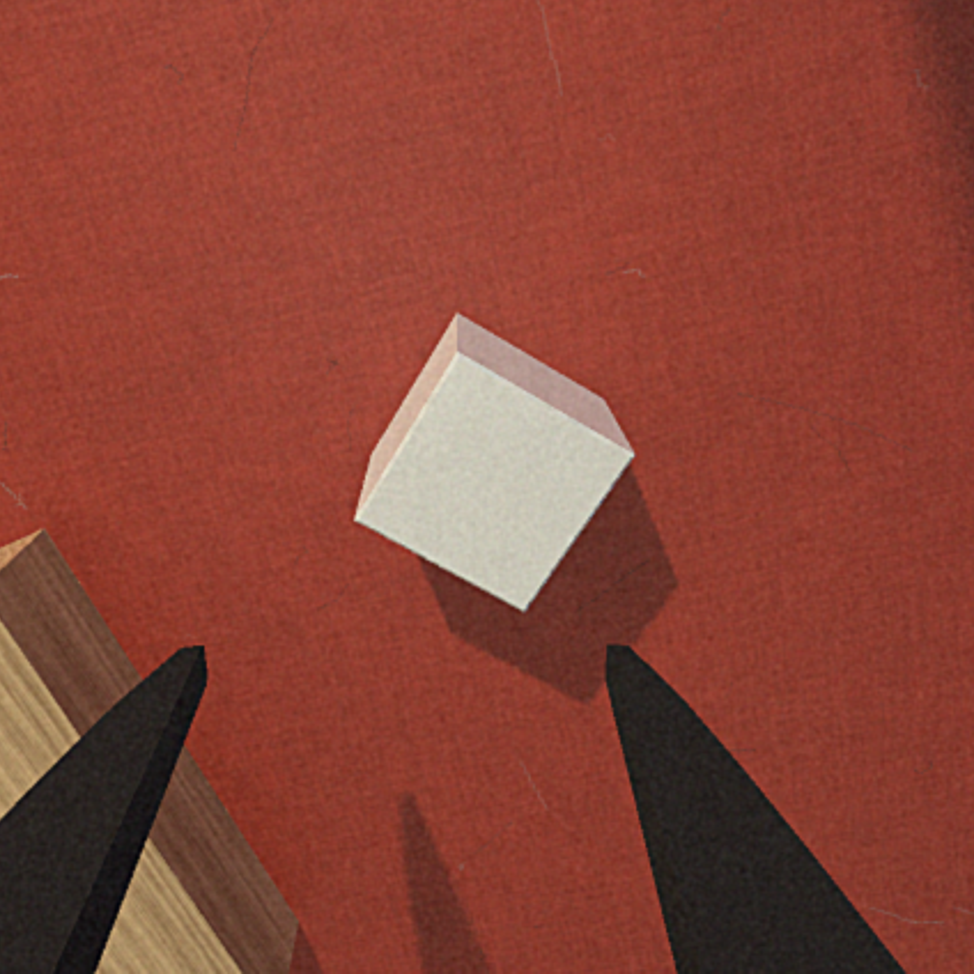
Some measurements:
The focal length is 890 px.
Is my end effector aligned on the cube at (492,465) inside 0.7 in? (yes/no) no
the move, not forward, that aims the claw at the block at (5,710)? left: 3.4 in, down: 1.4 in
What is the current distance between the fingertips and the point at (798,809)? approx. 5.6 in
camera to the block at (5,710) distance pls approx. 7.5 in
